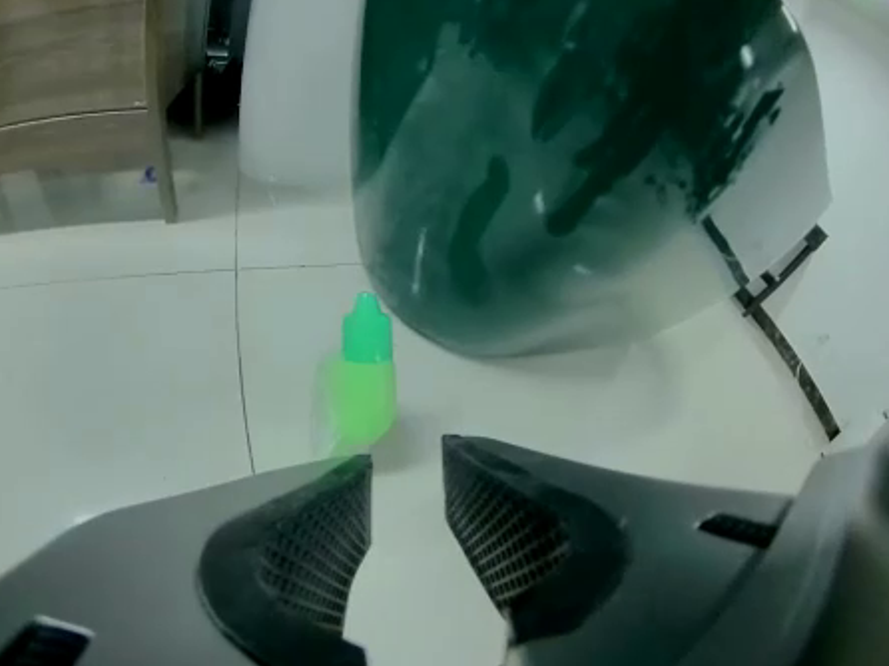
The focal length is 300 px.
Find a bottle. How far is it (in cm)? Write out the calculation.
Location: (359, 379)
Endpoints: (331, 372), (393, 372)
Size in the image = 393 − 331 = 62 px
True size ≈ 3.8 cm
Distance = focal length × true size / size in the image = 300 × 3.8 / 62 = 18.4 cm
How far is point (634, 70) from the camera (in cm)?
13.5
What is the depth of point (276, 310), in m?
0.408
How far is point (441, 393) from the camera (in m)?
0.398
